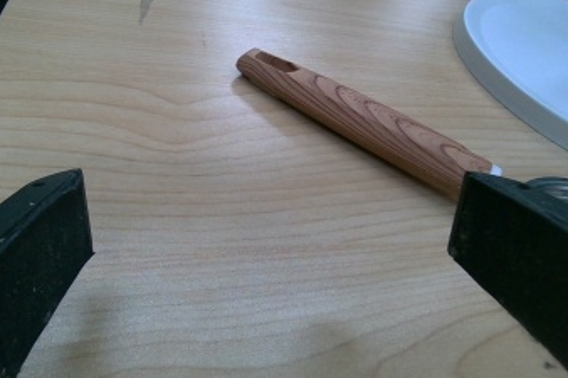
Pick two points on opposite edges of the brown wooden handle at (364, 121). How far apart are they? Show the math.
Real size ~ 1.9 cm
Opposite edges: (354, 141), (376, 101)
Apparent size = sqrt((376 - 354)**2 + (141 - 101)**2) = 46 px
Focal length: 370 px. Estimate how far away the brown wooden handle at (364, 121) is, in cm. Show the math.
Depth = focal length * real size / apparent size = 370 * 1.9 / 46 = 15.3 cm
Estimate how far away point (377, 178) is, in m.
0.155
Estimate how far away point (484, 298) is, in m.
0.127
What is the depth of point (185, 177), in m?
0.140
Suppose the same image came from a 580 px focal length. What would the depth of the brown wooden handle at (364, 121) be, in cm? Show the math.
Depth = focal length * real size / apparent size = 580 * 1.9 / 46 = 24.0 cm
